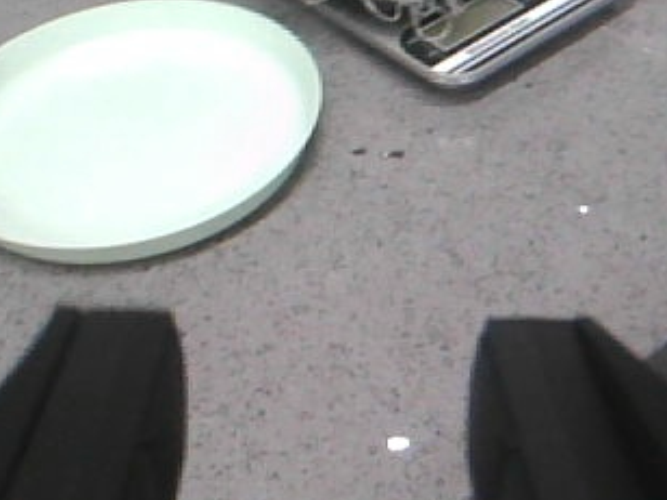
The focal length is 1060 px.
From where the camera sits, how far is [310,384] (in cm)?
39.7

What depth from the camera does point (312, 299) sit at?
426 mm

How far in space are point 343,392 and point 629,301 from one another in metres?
0.116

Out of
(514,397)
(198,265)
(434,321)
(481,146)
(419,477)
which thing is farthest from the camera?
(481,146)

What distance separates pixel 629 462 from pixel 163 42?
48.6 cm

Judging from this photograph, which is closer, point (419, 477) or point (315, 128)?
point (419, 477)

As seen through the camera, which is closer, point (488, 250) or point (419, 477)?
point (419, 477)

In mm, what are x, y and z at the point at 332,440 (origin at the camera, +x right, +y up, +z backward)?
(0, -66, -381)

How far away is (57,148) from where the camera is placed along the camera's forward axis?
496mm

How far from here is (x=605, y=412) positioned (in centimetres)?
10.0

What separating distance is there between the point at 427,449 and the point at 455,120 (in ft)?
0.589

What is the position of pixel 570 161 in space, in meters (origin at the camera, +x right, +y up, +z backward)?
(0.106, 0.039, -0.471)

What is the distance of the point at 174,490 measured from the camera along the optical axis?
111 millimetres

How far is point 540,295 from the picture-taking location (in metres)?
0.418

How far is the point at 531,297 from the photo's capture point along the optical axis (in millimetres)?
418

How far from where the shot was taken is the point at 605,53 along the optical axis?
1.725 feet

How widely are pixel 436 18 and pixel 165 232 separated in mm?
184

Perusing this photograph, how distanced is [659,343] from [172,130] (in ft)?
0.781

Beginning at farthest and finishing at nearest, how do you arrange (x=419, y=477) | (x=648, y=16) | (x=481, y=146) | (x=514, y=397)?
(x=648, y=16)
(x=481, y=146)
(x=419, y=477)
(x=514, y=397)

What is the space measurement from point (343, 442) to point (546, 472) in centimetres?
29.1

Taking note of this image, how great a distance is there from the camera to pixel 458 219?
0.450 metres

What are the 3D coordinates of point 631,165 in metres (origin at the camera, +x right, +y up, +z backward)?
(0.131, 0.037, -0.466)

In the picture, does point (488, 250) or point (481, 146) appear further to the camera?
point (481, 146)
